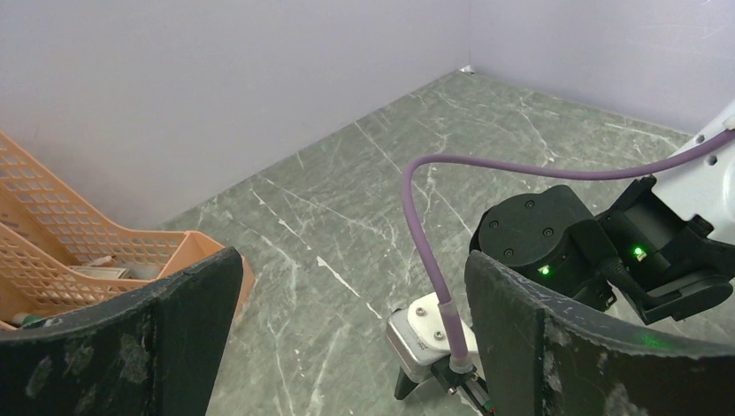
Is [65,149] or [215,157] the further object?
[215,157]

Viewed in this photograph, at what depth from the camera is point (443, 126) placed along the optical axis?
0.768 metres

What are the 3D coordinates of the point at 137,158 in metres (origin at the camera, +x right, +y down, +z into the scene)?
(-0.368, -0.079, 0.607)

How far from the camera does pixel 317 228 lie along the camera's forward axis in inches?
23.49

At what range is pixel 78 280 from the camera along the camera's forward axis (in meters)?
0.467

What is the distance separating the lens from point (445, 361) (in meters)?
0.238

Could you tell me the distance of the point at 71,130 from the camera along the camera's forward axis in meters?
0.539

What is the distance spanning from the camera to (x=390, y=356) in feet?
1.387

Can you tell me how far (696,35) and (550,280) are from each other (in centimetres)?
63.8

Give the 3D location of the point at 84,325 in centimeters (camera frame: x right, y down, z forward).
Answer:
(-5.4, 2.2, 7.2)

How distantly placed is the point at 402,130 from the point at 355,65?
165mm

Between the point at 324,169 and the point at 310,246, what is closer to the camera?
the point at 310,246

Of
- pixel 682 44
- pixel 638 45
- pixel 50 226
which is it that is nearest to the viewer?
pixel 50 226

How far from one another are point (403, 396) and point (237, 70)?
55.8 centimetres

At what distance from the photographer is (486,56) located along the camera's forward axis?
0.937 meters

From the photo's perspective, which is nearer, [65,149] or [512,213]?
[512,213]

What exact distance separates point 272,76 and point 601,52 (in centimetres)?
62.4

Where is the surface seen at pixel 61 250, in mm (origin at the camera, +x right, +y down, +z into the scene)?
(-465, 65, 574)

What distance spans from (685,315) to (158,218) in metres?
0.716

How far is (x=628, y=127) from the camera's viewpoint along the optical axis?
2.200 ft

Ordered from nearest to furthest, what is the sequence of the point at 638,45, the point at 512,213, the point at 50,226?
the point at 512,213 < the point at 50,226 < the point at 638,45

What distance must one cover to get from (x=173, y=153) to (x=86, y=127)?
12.5 centimetres

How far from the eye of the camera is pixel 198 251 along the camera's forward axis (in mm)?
505
